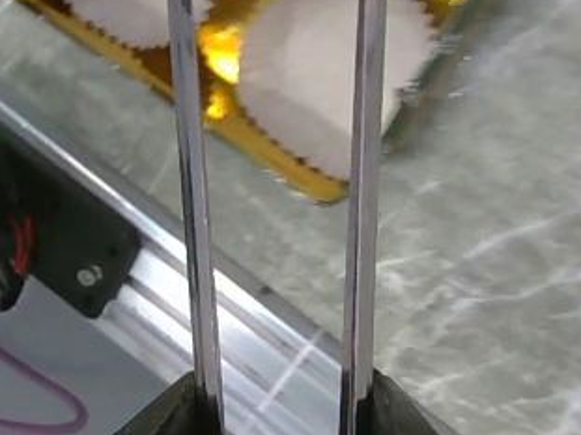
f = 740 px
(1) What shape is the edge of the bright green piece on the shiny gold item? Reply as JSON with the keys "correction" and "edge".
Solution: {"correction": "The piece on the gold item is white, not bright green.", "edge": "zigzag or scalloped"}
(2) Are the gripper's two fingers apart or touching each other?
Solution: Apart
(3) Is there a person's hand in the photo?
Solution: No, there is no person's hand in view.
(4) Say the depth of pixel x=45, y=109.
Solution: roughly 39.9 centimetres
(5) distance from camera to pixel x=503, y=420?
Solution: roughly 35.5 centimetres
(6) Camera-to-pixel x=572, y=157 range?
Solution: roughly 29.9 centimetres
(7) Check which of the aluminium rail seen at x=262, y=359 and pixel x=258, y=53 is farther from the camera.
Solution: the aluminium rail seen at x=262, y=359
